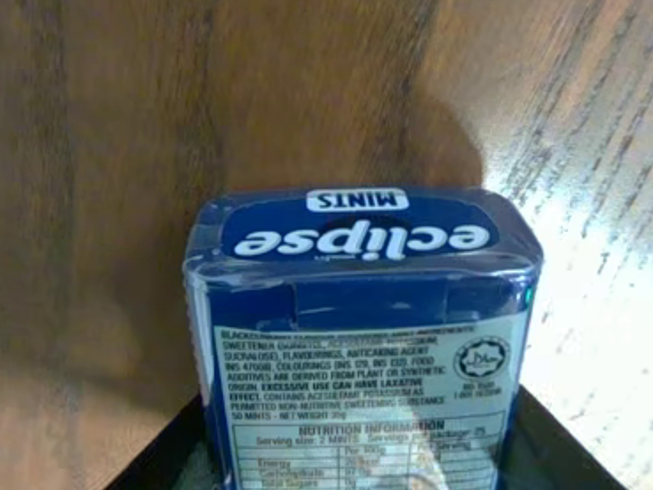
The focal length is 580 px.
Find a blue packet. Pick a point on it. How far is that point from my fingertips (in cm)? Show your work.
Where the fingertips would meet: at (349, 429), depth ≈ 9.5 cm
Blue packet: at (361, 285), depth ≈ 6.2 cm
Forward = object depth - fingertip depth = 6.2 - 9.5 = -3.3 cm
Right of the fingertips ≈ 0.1 cm
Down from the fingertips ≈ -2.8 cm
Distance = √(forward² + right² + down²) = √((-3.3)² + 0.1² + (-2.8)²) = 4.3 cm
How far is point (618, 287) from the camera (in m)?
0.089
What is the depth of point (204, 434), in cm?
7.3
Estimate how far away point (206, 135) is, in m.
0.074
